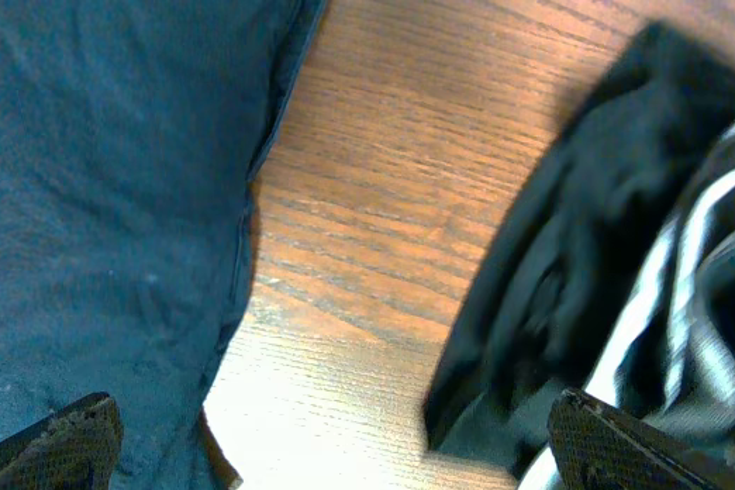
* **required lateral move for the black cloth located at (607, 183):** right
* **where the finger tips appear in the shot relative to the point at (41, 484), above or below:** above
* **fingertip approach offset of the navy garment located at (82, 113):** 4.3in
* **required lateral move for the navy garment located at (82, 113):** left
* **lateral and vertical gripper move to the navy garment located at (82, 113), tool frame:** left 3.8in, then up 1.7in
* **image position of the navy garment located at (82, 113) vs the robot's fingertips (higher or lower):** higher
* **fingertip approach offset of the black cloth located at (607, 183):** 7.1in
